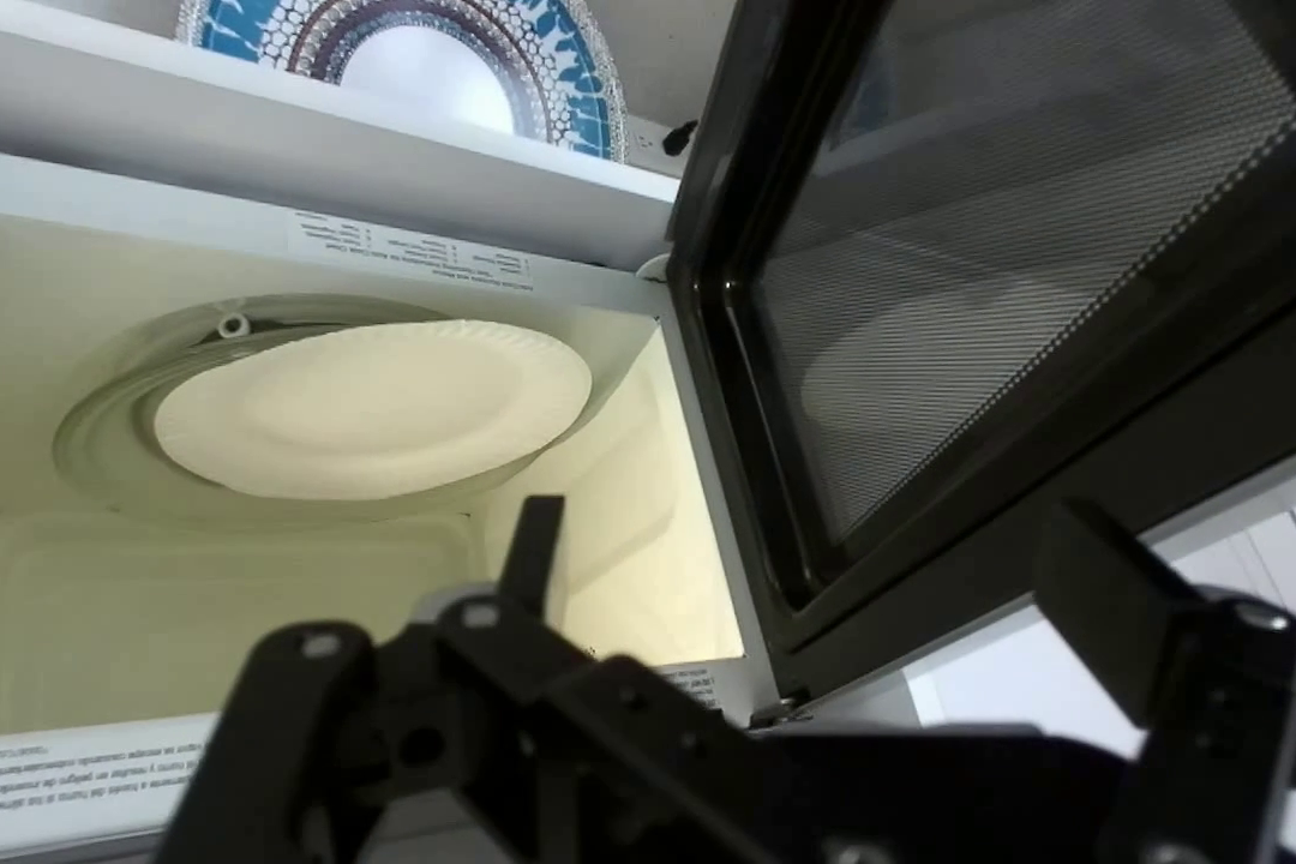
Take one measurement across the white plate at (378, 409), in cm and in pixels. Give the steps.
True span ≈ 22.9 cm
Edge pixels: (155, 437), (590, 389)
Apparent span = sqrt((590 - 155)^2 + (437 - 389)^2) = 438 px
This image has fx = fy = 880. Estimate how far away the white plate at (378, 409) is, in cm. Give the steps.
Depth = focal length * true span / apparent span = 880 * 22.9 / 438 = 46.0 cm
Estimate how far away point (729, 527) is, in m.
0.451
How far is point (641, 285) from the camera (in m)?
0.508
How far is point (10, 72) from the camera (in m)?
0.331
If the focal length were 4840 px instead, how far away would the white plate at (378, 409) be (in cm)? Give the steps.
Depth = focal length * true span / apparent span = 4840 * 22.9 / 438 = 253.1 cm
